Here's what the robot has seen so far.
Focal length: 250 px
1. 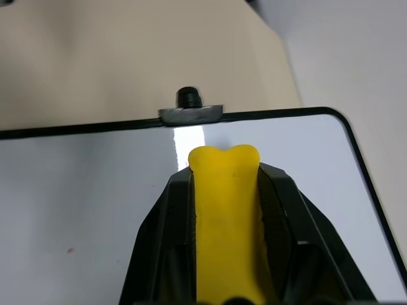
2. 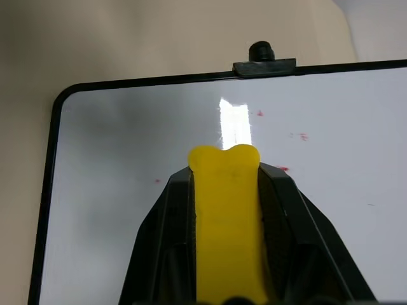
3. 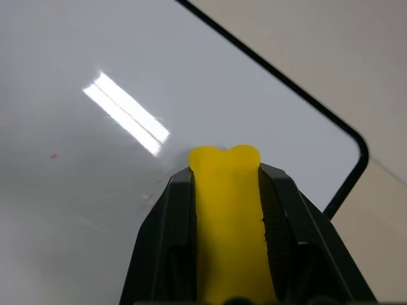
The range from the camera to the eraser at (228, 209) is 0.09 metres.
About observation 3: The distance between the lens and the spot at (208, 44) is 0.13 metres.
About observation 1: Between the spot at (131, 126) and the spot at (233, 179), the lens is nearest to the spot at (233, 179).
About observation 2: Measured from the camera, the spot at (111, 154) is 0.12 metres away.
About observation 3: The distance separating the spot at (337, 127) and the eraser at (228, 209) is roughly 0.08 metres.
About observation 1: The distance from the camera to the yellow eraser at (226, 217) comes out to 0.09 metres.
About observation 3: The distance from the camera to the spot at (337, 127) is 0.13 metres.
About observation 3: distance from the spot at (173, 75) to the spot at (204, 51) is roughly 0.02 metres
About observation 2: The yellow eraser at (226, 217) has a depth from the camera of 0.08 metres.
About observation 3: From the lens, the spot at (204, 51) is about 0.13 metres away.
